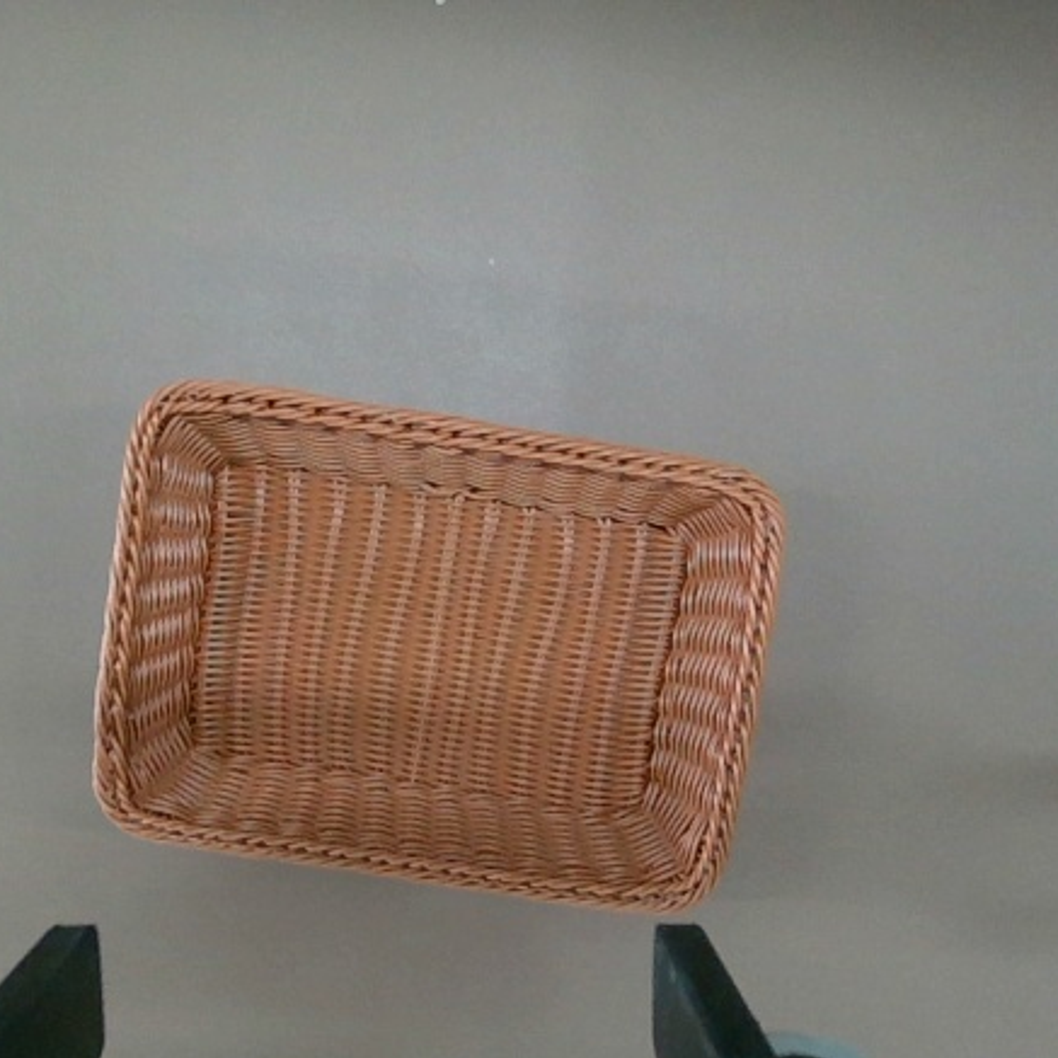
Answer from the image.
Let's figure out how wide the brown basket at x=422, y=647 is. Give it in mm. Approximately 339 mm
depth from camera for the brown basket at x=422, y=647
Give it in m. Approximately 0.561 m
